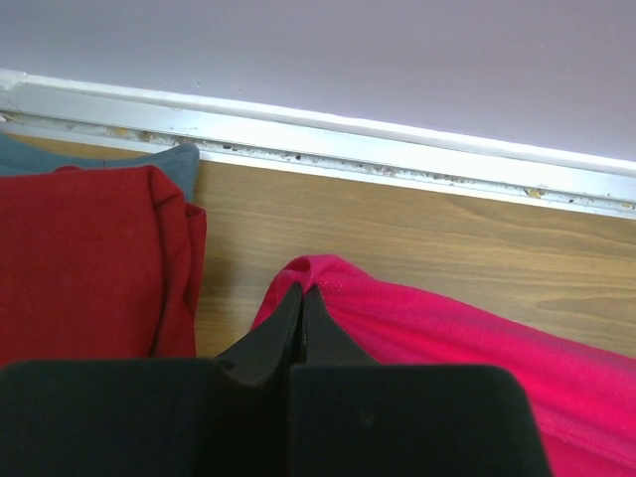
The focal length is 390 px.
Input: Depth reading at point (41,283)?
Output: I'd estimate 15.3 cm.
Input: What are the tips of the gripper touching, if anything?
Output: The tips appear to be pinching or touching the upper edge of the bright pink cloth.
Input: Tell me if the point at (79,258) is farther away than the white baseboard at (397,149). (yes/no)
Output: No.
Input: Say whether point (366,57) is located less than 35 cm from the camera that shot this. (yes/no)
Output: Yes.
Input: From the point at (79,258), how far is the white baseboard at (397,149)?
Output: Roughly 22.2 cm.
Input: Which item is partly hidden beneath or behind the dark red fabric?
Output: A blue-grey cloth
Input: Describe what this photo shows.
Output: A dark gripper reaches in from the bottom of the view over a brown wood-grain surface. A folded red cloth lies on the left with a blue-grey cloth partly showing behind it, and a bright pink cloth lies in the middle and to the right. A dirty white ledge and a pale wall run along the far edge.
